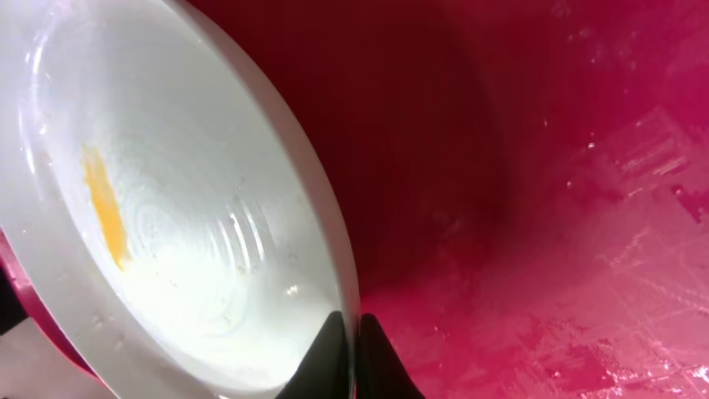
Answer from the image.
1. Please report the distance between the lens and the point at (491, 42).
I'd estimate 7.1cm.
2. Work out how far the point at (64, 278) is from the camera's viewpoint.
Close to 15.6cm.
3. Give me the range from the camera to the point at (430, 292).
Roughly 9.8cm from the viewpoint.
